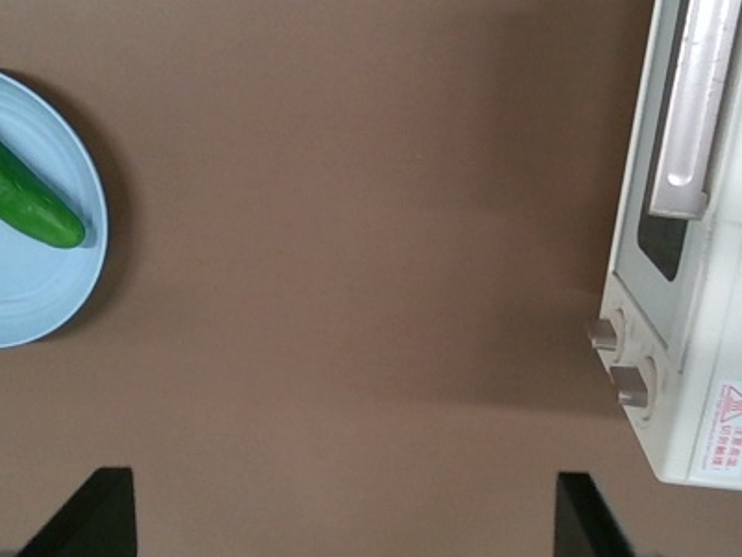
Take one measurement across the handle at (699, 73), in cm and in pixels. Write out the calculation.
Physical size ≈ 2.3 cm
Edge pixels: (675, 68), (724, 79)
Apparent size = √((724 - 675)² + (79 - 68)²) = 50 px
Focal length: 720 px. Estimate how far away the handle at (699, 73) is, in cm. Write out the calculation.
Depth = focal length × physical size / apparent size = 720 × 2.3 / 50 = 33.1 cm
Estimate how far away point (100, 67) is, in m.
0.531
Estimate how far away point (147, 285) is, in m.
0.576
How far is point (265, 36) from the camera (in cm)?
52.2
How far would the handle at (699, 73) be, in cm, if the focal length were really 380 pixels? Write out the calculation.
Depth = focal length × physical size / apparent size = 380 × 2.3 / 50 = 17.5 cm
